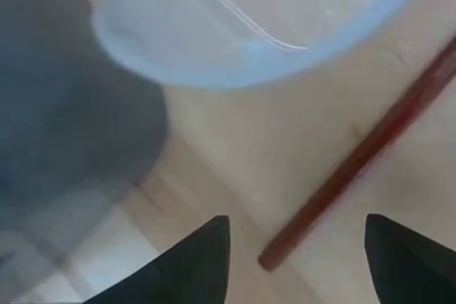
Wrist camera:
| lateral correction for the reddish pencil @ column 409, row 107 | right 0.033 meters |
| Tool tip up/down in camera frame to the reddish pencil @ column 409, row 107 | up |
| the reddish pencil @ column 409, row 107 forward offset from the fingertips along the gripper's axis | 0.012 meters |
